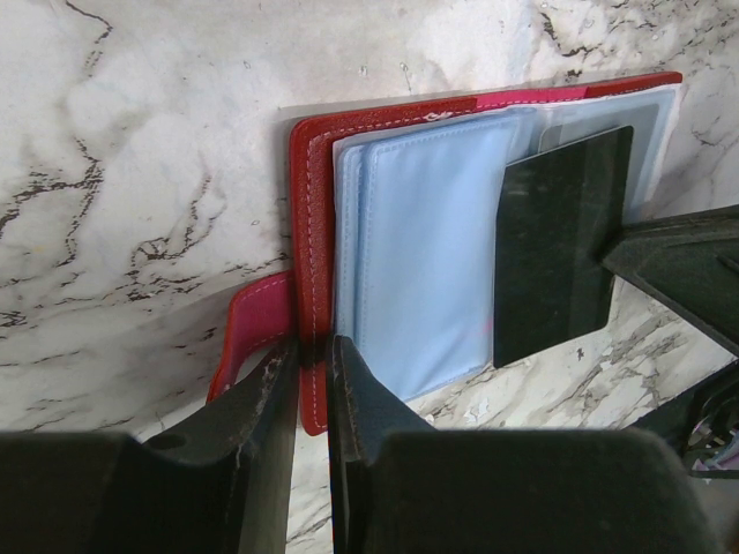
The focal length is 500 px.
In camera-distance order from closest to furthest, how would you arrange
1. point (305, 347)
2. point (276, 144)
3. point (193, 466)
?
point (193, 466) < point (276, 144) < point (305, 347)

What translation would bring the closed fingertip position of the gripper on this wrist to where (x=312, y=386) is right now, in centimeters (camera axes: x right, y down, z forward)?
(-0.2, 1.4, 0.7)

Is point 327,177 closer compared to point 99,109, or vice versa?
point 99,109

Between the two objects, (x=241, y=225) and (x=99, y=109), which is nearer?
(x=99, y=109)

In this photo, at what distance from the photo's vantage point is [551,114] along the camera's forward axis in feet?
0.52

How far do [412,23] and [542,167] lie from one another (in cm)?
6.3

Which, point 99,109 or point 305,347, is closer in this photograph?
point 99,109

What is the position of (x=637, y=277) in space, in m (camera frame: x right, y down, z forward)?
(0.098, 0.000, 0.188)

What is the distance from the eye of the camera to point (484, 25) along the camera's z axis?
0.14 meters

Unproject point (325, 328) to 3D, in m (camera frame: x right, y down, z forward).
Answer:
(-0.013, 0.015, 0.146)

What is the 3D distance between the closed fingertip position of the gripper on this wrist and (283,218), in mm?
41

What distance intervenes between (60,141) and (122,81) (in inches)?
0.68

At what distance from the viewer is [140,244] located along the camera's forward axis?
0.11m

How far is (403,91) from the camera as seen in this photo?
13.3cm

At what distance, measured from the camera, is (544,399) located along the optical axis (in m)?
0.26

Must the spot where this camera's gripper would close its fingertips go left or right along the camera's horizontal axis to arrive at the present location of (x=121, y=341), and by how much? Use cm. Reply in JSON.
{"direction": "left", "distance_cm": 4.5}

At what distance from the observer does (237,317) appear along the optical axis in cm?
13.1

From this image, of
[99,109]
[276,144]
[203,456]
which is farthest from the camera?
[276,144]

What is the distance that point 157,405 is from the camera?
13.4 cm

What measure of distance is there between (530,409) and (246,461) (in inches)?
8.53

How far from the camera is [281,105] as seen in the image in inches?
4.60

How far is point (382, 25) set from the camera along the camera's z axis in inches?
4.81

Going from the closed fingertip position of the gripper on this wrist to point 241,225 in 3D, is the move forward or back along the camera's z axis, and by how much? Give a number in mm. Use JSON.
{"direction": "back", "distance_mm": 24}

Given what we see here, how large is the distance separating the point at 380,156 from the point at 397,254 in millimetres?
31

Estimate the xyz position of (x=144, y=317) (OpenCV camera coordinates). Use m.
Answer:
(-0.056, 0.010, 0.121)

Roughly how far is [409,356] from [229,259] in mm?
71

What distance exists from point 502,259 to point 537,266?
0.02 m
